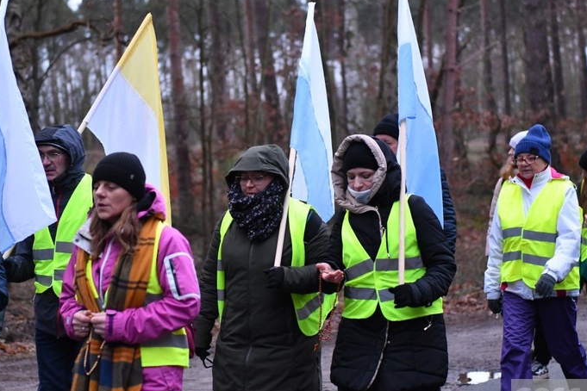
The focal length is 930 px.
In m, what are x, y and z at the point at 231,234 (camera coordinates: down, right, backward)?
(0.23, -0.36, -5.38)

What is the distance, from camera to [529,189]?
6.89 m

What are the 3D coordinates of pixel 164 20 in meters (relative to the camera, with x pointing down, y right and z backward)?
(-5.31, -3.91, -28.24)

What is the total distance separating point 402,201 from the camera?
5127mm

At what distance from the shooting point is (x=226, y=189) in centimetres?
2330

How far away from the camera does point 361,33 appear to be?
146 ft

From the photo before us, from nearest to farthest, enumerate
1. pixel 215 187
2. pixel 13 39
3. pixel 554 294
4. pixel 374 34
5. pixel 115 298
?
1. pixel 115 298
2. pixel 554 294
3. pixel 13 39
4. pixel 215 187
5. pixel 374 34

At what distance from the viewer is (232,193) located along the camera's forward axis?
210 inches

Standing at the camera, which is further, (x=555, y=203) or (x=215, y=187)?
(x=215, y=187)

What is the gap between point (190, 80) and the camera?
4100cm

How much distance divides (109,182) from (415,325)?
1.86 metres

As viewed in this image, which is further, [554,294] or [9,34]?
[9,34]

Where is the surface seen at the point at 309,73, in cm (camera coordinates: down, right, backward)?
(-90, 12, -691)

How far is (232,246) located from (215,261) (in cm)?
22

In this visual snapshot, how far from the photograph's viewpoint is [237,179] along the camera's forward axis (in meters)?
5.38

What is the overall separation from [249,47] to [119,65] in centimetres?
1996

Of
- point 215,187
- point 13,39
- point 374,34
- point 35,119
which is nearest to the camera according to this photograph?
point 13,39

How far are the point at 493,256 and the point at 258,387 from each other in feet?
8.76

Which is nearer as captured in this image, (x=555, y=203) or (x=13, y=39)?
(x=555, y=203)

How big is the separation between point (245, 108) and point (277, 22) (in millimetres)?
19713

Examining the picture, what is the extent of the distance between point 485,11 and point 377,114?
16.8 m

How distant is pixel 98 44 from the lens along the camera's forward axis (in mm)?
23796

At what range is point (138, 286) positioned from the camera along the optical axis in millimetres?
4391
